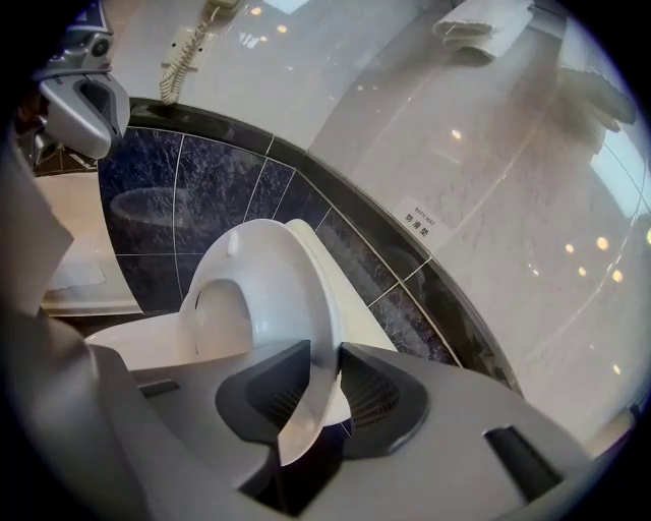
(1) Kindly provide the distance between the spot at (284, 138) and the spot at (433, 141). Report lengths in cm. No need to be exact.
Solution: 38
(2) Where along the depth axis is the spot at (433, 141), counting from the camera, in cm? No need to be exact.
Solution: 19
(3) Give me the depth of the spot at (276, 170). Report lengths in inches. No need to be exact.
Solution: 17
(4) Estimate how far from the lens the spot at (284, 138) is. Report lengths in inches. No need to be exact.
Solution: 14
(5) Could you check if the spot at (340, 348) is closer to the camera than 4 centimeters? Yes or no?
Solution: no
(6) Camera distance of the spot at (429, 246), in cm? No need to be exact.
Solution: 22
